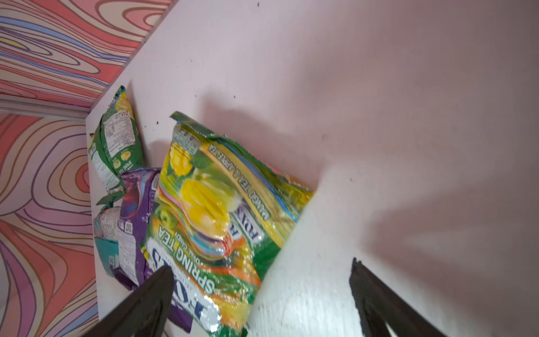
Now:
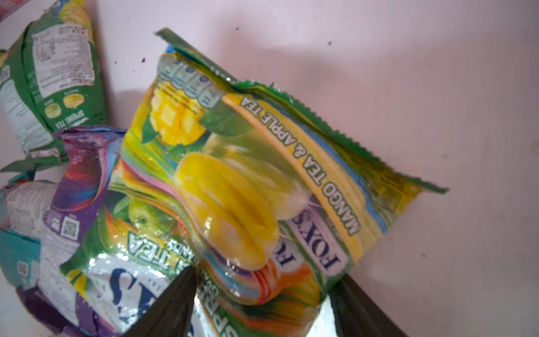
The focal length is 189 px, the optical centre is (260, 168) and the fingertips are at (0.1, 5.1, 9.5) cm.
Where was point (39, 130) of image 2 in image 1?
[112, 176]
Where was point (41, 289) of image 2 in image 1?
[121, 266]
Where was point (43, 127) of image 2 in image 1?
[113, 174]
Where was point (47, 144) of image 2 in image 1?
[117, 184]
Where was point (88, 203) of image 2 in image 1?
[134, 212]
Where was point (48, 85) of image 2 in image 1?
[113, 149]
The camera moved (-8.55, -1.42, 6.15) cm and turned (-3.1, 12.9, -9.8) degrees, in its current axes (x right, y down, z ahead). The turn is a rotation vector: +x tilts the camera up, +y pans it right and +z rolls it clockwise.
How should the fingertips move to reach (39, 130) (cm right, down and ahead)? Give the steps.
Match in image 1: (112, 176)
Lens distortion: small, but non-square pixels can throw off triangulation
Depth by eye ~ 18.8 cm
Right of the camera ~ -22.0 cm
Down from the camera ~ -3.5 cm
From the fingertips = (right, down, depth) - fingertips = (-22.0, -3.5, 18.8) - (0.1, 5.1, 9.5) = (-22.1, -8.6, 9.3) cm
Would the fingertips close on that exact spot? no
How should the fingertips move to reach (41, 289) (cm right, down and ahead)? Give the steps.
Match in image 1: (121, 266)
Lens distortion: small
Corrected for the turn = (121, 266) rotated by (3.1, -12.9, 9.8) degrees = (27, 241)
Shift in y = 241 - 289 = -48 px
Pixels from centre = 241 - 168 = 73 px
Depth = (focal length * move down - pixels from centre * move ahead) / shift = (189 * (-1.42) - 73 * 6.15) / (-48) = (-268.38 - 448.95) / (-48) = -717.33 / (-48) = 14.9 cm
Right of the camera ~ -17.3 cm
Down from the camera ~ 8.9 cm
From the fingertips = (right, down, depth) - fingertips = (-17.3, 8.9, 14.9) - (0.1, 5.1, 9.5) = (-17.4, 3.8, 5.4) cm
Would the fingertips close on that exact spot? no
